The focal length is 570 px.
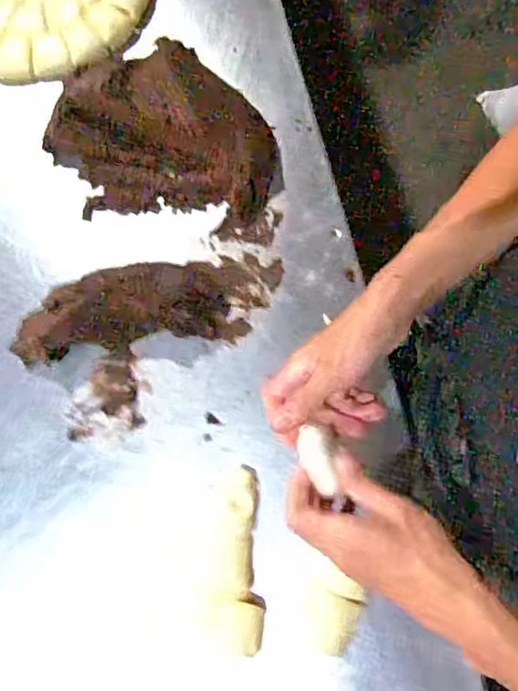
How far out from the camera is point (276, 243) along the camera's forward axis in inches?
26.10

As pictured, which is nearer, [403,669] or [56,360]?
[403,669]

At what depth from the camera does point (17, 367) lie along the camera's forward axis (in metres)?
0.655

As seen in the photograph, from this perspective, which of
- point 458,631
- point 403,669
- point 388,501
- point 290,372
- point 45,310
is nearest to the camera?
point 458,631

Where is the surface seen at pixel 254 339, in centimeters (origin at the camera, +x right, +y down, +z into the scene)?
(-0.5, -1.2, 64.0)

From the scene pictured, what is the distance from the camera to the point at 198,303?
651 millimetres

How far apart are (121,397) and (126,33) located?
475 millimetres

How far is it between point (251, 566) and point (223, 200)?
0.392m

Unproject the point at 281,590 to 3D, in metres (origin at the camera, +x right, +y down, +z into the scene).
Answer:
(0.023, 0.226, 0.596)

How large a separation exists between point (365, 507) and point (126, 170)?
469 mm

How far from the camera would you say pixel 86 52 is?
705 millimetres

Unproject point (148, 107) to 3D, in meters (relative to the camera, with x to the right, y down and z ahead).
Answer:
(-0.137, -0.294, 0.664)

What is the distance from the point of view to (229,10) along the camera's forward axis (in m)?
0.738

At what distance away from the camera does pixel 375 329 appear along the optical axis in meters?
0.454

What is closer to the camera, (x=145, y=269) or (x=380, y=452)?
(x=380, y=452)

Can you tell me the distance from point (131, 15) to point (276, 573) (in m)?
0.692

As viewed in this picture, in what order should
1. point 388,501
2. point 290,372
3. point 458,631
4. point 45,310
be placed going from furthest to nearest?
1. point 45,310
2. point 290,372
3. point 388,501
4. point 458,631

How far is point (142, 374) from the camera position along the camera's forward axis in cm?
64.6

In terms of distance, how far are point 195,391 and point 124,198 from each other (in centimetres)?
24.8

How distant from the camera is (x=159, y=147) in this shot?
670mm

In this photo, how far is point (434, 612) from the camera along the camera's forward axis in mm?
392

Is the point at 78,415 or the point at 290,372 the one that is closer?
the point at 290,372

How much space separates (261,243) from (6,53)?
0.435 meters
